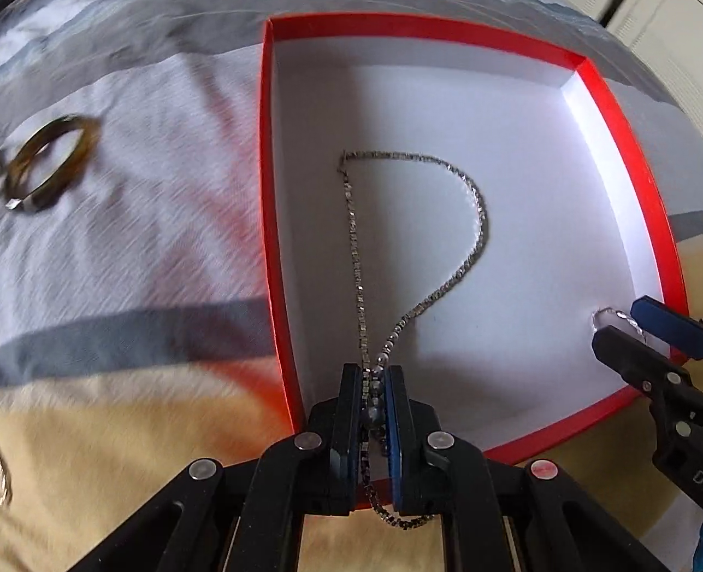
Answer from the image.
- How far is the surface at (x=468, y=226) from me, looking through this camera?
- Around 5.9 inches.
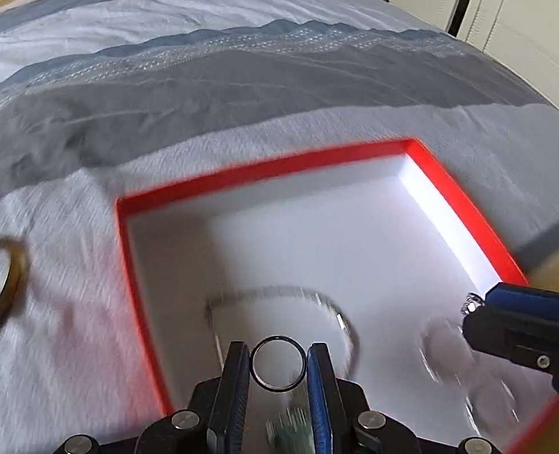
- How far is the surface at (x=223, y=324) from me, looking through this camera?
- Around 6.9 inches.
